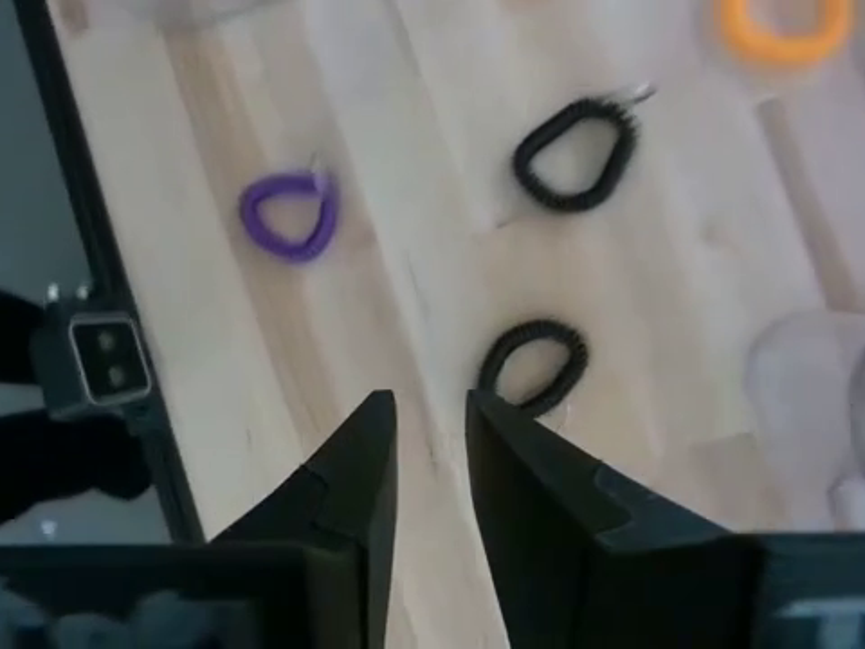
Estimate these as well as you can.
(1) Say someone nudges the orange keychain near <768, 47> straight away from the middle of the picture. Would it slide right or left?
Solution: right
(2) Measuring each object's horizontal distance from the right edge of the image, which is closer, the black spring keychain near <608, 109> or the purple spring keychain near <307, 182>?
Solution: the black spring keychain
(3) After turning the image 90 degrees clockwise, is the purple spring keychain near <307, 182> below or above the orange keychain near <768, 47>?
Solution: above
